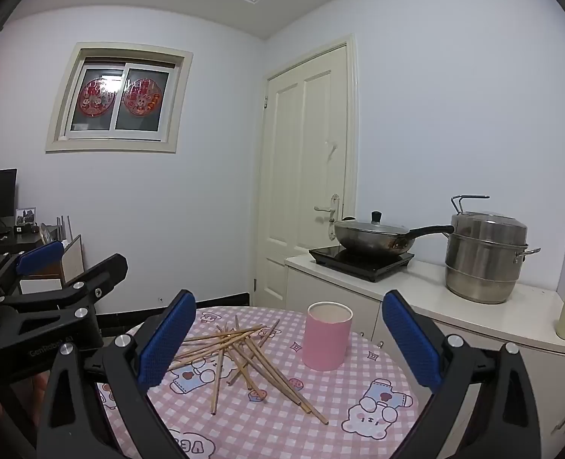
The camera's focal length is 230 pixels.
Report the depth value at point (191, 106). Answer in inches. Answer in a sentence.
It's about 59 inches away.
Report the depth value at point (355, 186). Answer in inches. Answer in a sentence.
It's about 46 inches away.
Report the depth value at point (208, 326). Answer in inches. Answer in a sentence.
It's about 19 inches away.
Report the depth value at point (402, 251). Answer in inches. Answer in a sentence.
It's about 28 inches away.
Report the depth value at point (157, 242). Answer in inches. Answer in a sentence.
It's about 59 inches away.
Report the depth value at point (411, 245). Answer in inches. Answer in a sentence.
It's about 28 inches away.
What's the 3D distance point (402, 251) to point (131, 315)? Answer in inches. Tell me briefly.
Looks like 70 inches.
